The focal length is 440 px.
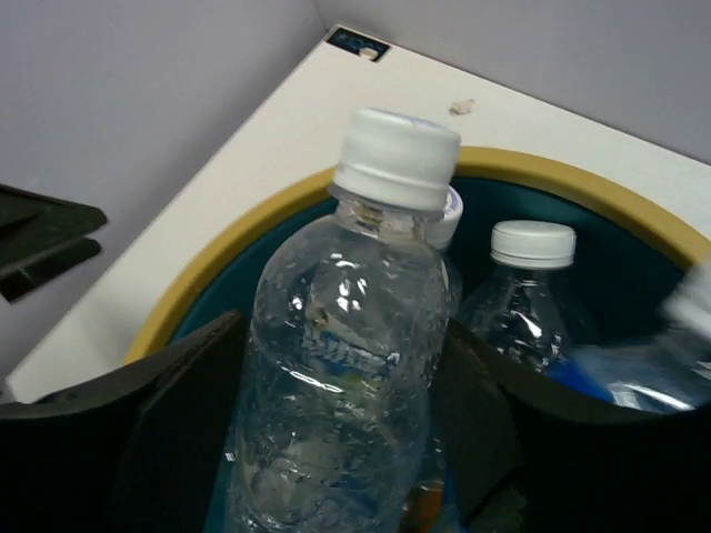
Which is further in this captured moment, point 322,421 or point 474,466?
point 322,421

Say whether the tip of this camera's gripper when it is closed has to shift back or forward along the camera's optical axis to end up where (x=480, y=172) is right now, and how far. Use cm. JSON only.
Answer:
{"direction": "forward", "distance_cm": 3.9}

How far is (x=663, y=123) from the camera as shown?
0.42 meters

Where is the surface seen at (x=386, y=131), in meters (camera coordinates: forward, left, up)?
(0.120, -0.008, 0.039)

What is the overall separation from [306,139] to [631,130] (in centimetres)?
38.4

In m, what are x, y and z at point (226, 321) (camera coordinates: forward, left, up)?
(0.131, 0.039, -0.015)

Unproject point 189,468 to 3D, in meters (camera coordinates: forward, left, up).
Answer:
(0.098, 0.038, -0.044)

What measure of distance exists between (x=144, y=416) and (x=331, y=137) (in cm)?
54.2

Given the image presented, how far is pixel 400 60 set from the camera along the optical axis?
0.59 metres

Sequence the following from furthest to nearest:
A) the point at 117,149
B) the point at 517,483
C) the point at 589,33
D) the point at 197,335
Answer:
the point at 117,149 → the point at 589,33 → the point at 197,335 → the point at 517,483

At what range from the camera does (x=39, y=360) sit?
1.922 ft

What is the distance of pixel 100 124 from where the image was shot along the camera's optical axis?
53.7cm

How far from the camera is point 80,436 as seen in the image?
0.06 meters

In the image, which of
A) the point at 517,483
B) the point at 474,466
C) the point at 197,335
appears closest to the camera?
the point at 517,483

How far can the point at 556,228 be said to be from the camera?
0.19 metres

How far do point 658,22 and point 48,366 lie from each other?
76.9cm

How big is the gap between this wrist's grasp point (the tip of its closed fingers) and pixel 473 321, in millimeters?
86

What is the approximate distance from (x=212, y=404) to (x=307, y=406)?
31mm

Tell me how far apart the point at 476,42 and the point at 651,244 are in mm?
430

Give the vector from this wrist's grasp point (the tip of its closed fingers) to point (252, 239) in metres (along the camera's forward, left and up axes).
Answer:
(0.056, 0.042, 0.033)

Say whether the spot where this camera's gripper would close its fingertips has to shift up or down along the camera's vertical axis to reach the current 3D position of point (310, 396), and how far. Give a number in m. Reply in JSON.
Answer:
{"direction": "down", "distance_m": 0.021}

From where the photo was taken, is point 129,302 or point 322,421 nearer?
point 322,421

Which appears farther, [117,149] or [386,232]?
[117,149]

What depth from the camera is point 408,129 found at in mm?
119

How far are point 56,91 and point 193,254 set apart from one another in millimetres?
236

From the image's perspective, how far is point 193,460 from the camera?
0.10 metres

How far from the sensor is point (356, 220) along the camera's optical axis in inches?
5.15
